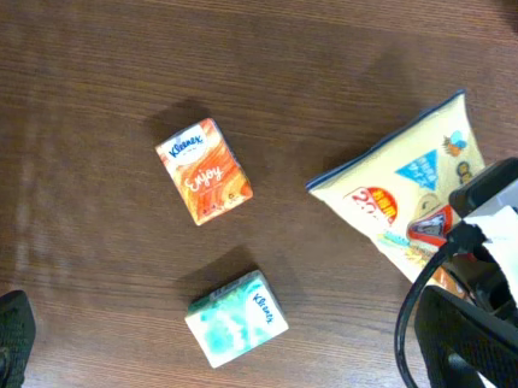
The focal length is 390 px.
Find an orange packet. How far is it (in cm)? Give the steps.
Pixel: (200, 164)
Edge pixels: (182, 130), (226, 210)
Size in pixels = sqrt((226 - 182)^2 + (210 - 130)^2) = 91 px
Real size ≈ 7.5 cm
Distance from the camera = focal length * real size / size in pixels = 390 * 7.5 / 91 = 32.1 cm
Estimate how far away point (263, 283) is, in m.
0.33
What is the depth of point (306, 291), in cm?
35.2
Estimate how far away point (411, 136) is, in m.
0.29
